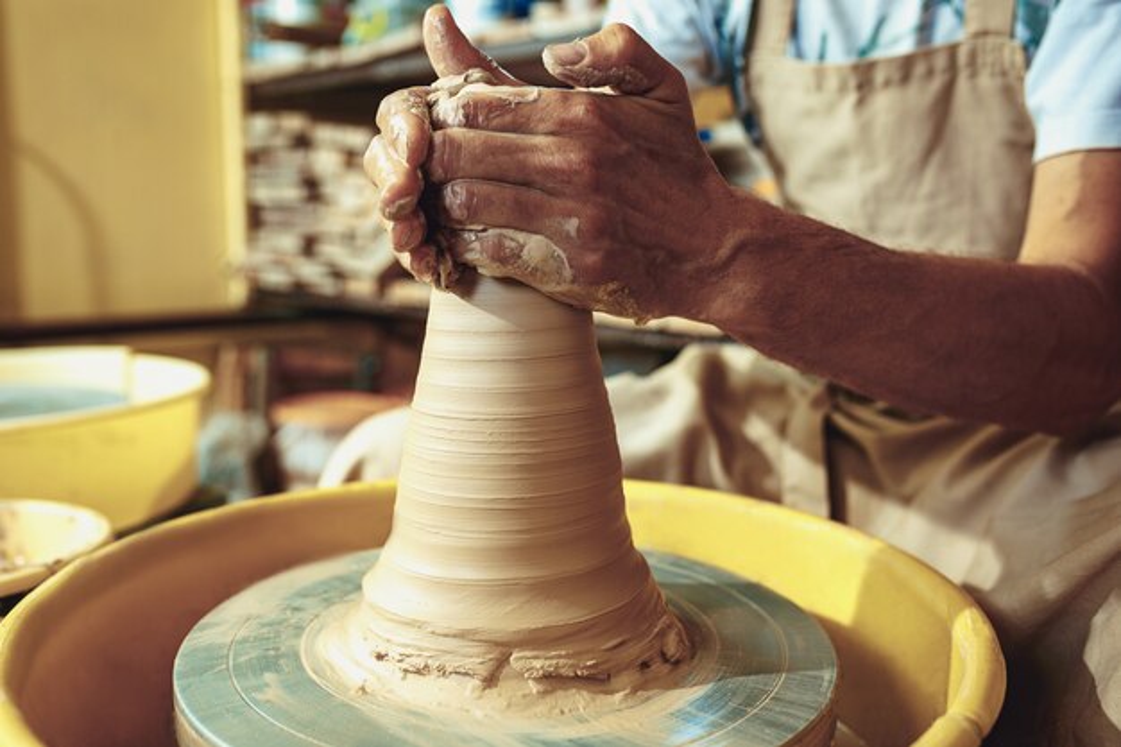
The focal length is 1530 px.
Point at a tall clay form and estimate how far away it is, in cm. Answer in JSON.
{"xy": [513, 511], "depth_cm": 68.9}
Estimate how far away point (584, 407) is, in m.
0.708
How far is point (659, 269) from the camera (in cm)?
72.2
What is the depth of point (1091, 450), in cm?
86.0
